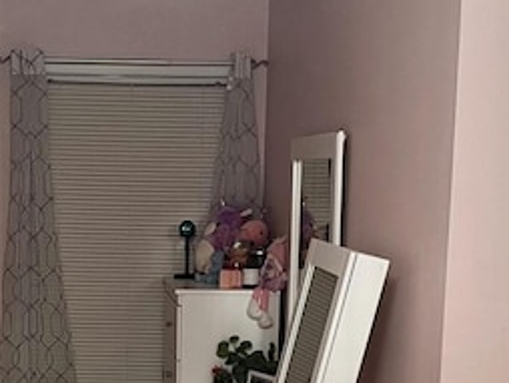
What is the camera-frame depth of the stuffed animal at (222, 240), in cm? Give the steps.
Edges: (225, 205), (210, 282)
True span across the line of sight ≈ 32.7 cm
Span in pixels = √((225 − 210)² + (282 − 205)²) = 78 px
Focal length ≈ 1190 px
Distance = focal length × true span / span in pixels = 1190 × 32.7 / 78 = 498.9 cm
